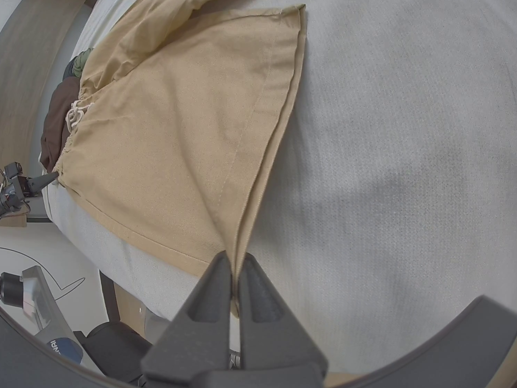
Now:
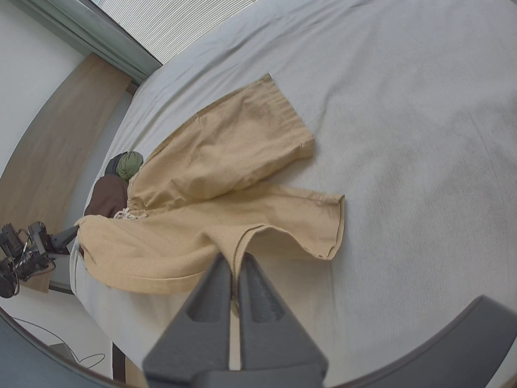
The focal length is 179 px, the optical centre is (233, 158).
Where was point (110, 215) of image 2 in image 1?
[65, 116]
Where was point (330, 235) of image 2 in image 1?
[287, 39]
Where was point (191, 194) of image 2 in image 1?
[137, 49]
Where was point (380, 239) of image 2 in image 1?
[353, 41]
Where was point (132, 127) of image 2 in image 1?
[91, 32]
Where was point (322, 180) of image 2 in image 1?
out of view
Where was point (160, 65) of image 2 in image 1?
out of view
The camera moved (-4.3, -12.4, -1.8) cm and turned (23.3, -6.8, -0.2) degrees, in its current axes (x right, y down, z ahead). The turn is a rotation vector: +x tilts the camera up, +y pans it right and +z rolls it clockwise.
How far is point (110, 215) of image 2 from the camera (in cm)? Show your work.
Same point in image 1: (65, 116)
Lens distortion: too large to triangulate
Depth ≈ 46.0 cm
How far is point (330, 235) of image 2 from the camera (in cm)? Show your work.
Same point in image 1: (287, 39)
Lens distortion: too large to triangulate
Depth ≈ 17.1 cm
